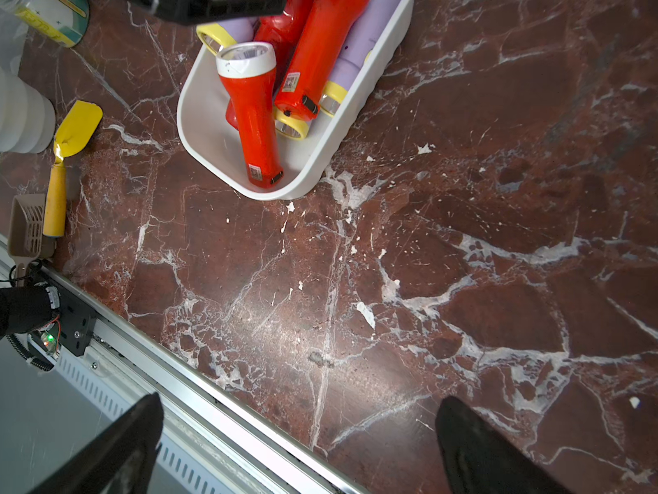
the white storage box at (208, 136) in-plane fingertip correction ... Left: 101 mm, up: 53 mm.
Euclidean distance to the red flashlight at (326, 23) from fingertips ... 256 mm.
